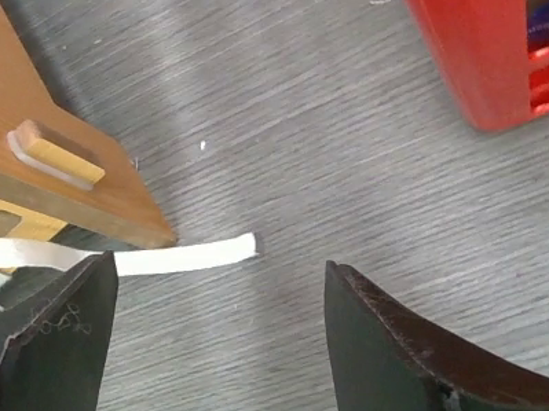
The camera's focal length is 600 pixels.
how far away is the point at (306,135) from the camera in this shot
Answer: 0.247 m
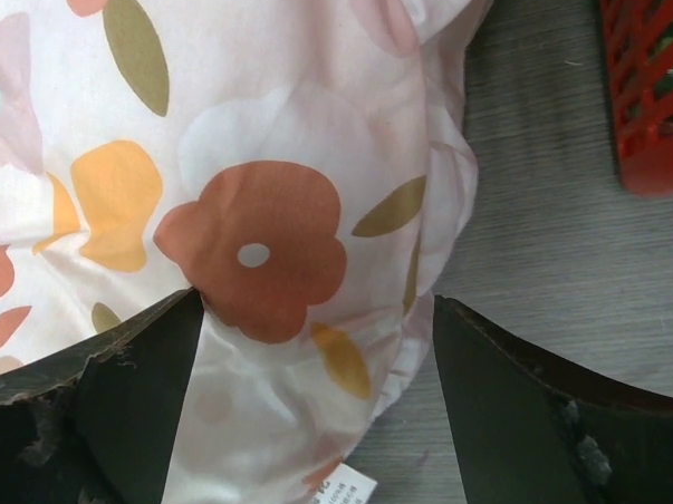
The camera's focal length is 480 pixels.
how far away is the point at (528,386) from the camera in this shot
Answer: 0.083 m
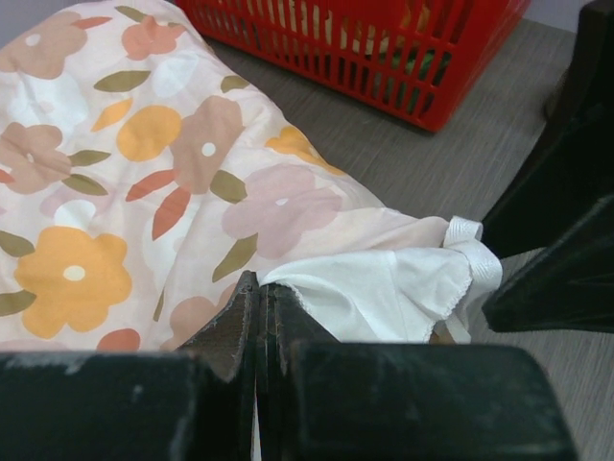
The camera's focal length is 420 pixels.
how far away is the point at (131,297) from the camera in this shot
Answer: 0.246 m
